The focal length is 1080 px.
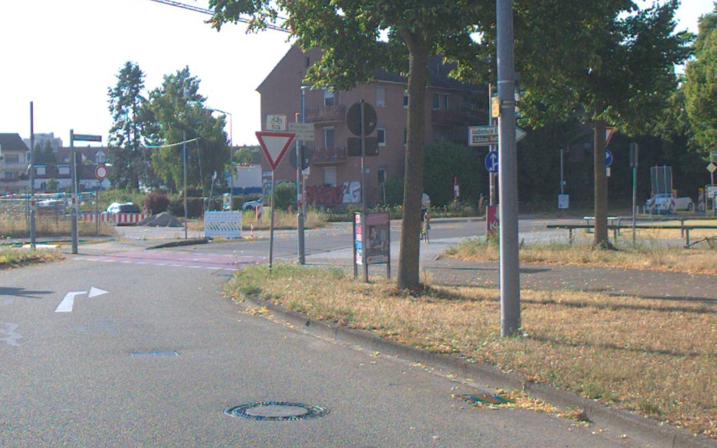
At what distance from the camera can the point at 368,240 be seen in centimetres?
1955

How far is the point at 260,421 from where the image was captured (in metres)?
7.56

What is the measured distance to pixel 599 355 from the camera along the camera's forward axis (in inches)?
385

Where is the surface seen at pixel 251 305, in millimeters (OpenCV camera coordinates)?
(-1636, 1189, 16524)

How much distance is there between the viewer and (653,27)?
2565cm

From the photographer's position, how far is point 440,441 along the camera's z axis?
7.02m

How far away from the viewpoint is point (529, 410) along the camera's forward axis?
319 inches

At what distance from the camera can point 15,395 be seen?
8.47 meters

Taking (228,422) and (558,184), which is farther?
(558,184)

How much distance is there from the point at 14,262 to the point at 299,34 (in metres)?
11.1

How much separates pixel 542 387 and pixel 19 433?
3959mm

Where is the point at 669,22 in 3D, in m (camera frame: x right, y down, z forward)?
(6.92, -4.30, 24.87)

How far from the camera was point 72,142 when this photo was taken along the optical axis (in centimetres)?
3233

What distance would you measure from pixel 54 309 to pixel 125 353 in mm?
5263

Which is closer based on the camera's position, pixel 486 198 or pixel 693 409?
pixel 693 409

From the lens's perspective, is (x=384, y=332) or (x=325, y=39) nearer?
(x=384, y=332)

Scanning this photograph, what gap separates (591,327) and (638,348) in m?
1.85

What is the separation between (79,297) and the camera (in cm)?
1773

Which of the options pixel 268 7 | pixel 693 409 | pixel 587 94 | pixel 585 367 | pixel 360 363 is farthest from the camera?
pixel 587 94

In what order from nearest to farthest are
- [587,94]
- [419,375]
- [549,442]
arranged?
[549,442] < [419,375] < [587,94]

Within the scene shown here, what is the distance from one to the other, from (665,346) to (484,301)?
5070 millimetres

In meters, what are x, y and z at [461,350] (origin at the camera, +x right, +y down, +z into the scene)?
(0.95, 1.12, 10.26)

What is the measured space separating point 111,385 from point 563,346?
4332mm
